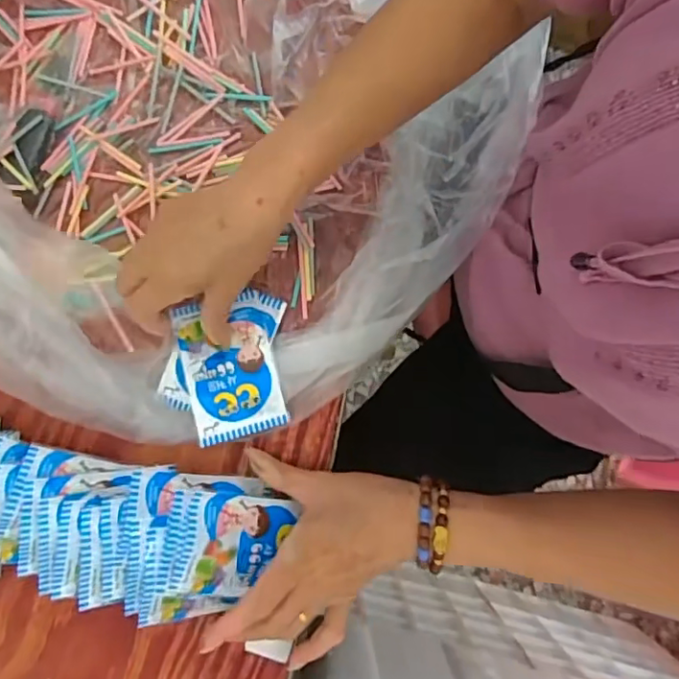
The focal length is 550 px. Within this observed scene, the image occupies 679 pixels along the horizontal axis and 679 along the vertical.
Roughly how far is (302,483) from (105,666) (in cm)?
19.6

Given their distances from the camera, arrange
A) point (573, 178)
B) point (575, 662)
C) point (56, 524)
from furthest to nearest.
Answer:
point (575, 662) > point (56, 524) > point (573, 178)

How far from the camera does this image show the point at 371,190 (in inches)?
15.48

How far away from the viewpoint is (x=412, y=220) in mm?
389

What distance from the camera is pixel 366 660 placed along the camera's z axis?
1.759 ft

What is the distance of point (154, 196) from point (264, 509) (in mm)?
254

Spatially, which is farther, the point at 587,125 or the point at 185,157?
the point at 185,157

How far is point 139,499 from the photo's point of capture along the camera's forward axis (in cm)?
38.0

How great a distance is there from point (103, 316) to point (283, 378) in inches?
5.85

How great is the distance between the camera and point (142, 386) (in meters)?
0.413

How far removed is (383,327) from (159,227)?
0.176 metres

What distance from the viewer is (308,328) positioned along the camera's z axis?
423mm

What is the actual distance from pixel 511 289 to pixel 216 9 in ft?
1.112

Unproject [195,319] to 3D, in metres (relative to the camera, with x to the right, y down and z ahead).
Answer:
(-0.112, -0.019, 0.409)

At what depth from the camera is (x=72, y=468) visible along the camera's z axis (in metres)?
0.391

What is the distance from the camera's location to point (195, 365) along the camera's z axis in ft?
1.346

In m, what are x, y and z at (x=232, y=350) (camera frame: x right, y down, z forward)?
(-0.085, 0.004, 0.419)

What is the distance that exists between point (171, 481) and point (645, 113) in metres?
0.352

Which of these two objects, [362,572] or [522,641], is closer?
[362,572]

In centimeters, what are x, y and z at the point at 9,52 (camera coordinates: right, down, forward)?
(-28.3, -24.7, 42.1)

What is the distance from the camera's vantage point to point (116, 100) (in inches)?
16.92

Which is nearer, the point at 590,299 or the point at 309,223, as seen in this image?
the point at 590,299

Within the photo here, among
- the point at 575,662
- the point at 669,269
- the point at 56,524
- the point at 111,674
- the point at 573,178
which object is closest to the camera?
the point at 669,269
